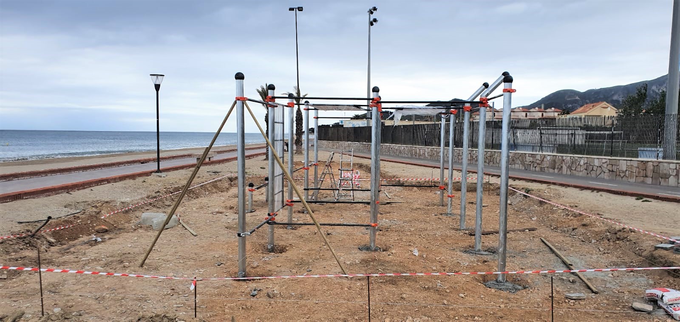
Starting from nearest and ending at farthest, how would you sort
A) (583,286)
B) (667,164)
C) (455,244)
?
(583,286)
(455,244)
(667,164)

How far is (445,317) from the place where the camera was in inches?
174

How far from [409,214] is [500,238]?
4953 millimetres

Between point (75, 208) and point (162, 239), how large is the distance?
129 inches

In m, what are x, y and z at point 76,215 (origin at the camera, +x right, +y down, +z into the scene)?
(-5.56, 1.15, 8.60)

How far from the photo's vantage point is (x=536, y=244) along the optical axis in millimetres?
7531

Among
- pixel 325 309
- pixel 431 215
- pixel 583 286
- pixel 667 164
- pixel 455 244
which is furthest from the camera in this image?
pixel 667 164

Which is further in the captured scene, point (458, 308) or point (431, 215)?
point (431, 215)

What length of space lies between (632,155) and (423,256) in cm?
1285

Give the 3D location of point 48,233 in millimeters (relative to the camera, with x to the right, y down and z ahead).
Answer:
(-5260, 1304, 7355)

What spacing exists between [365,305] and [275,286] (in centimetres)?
127

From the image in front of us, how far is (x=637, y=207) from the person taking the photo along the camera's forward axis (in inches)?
384

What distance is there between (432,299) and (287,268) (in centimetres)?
226

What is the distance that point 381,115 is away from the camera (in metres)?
7.81

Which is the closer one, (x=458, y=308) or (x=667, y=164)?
(x=458, y=308)

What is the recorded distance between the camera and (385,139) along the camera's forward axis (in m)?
34.7

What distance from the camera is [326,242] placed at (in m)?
5.36

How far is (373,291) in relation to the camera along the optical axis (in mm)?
5148

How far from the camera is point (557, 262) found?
6.50 metres

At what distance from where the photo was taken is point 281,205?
729 centimetres

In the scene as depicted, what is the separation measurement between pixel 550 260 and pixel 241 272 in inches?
192

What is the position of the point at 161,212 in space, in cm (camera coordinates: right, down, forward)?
(-435, 126, 991)

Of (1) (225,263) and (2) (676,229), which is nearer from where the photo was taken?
(1) (225,263)
